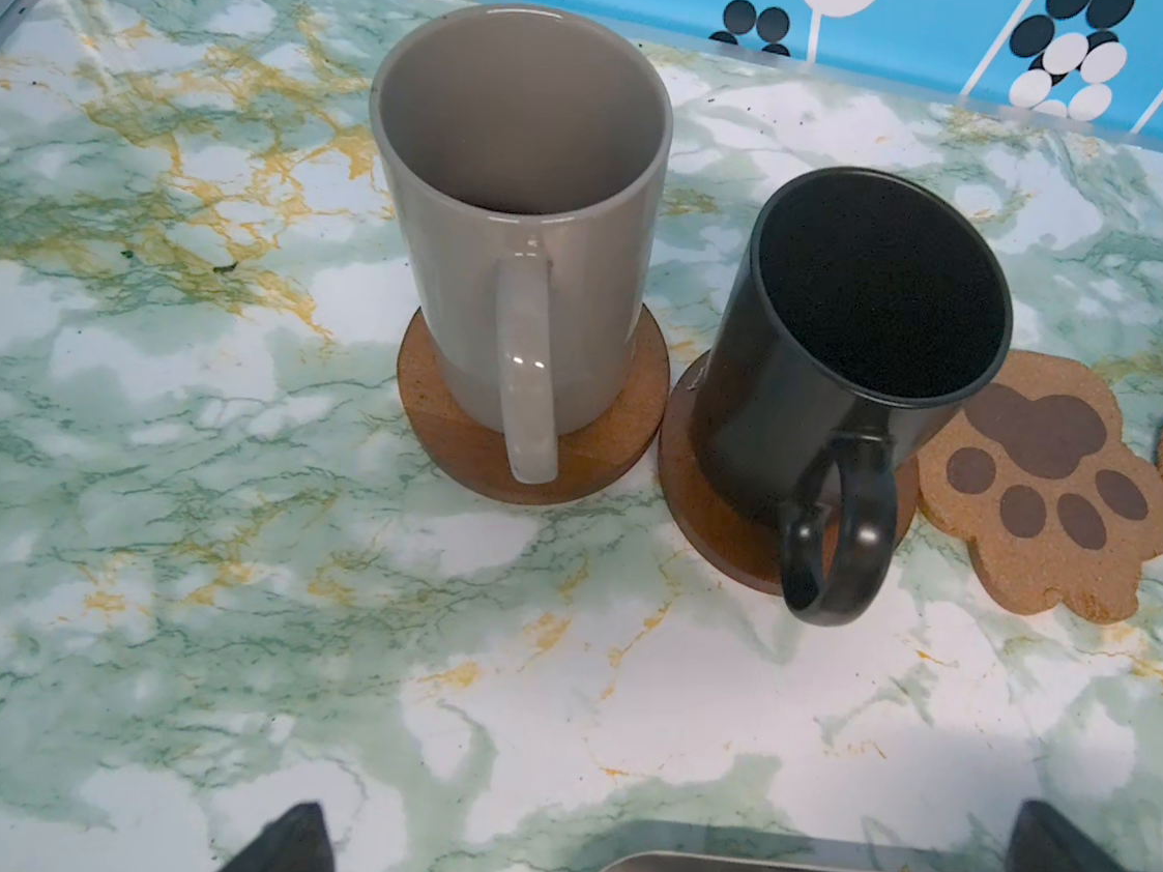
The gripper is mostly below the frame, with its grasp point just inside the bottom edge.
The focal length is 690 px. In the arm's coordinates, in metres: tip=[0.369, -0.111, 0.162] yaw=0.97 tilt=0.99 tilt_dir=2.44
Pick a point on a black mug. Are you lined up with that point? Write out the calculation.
Black mug: pixel (791, 416)
Going straight down, the gripper lands at: (585, 852)
Gap right in the image ≈ 0.051 m
Gap up in the image ≈ 0.106 m
Image right, in the arm's axes = (cos(yaw), sin(yaw)) = (cos(0.97), sin(0.97)) = (0.565, 0.825)
Image up, in the arm's axes = (-sin(yaw), cos(yaw)) = (-0.825, 0.565)
Move = gap right × image right + gap up × image up = 0.051 × (0.565, 0.825) + 0.106 × (-0.825, 0.565) = (-0.059, 0.102) m
New position = tip + move = (0.369, -0.111) + (-0.059, 0.102) = (0.310, -0.009) m
Length of the move = √((-0.059)² + 0.102²) = 0.118 m
Lined up (within 0.02 m)? 0.118 ≥ 0.02, so no
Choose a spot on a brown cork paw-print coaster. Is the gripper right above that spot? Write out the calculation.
Brown cork paw-print coaster: pixel (1033, 481)
Going straight down, the gripper lands at: (585, 852)
Gap right in the image ≈ 0.186 m
Gap up in the image ≈ 0.131 m
Image right, in the arm's axes = (cos(yaw), sin(yaw)) = (cos(0.97), sin(0.97)) = (0.565, 0.825)
Image up, in the arm's axes = (-sin(yaw), cos(yaw)) = (-0.825, 0.565)
Move = gap right × image right + gap up × image up = 0.186 × (0.565, 0.825) + 0.131 × (-0.825, 0.565) = (-0.003, 0.227) m
New position = tip + move = (0.369, -0.111) + (-0.003, 0.227) = (0.366, 0.116) m
Length of the move = √((-0.003)² + 0.227²) = 0.227 m
Lined up (within 0.02 m)? 0.227 ≥ 0.02, so no
